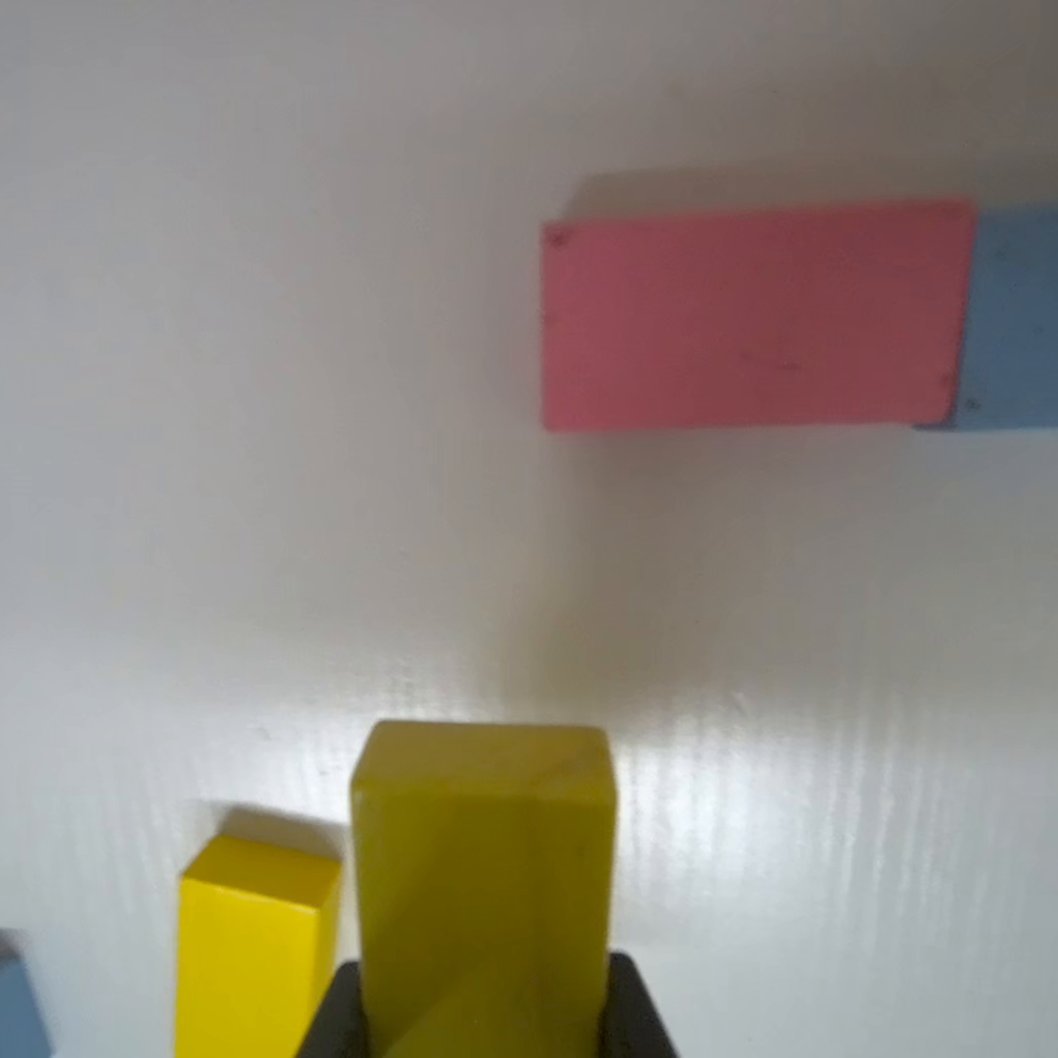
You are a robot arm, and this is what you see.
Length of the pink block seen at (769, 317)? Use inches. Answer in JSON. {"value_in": 2.4}
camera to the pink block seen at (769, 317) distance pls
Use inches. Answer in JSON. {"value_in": 4.2}
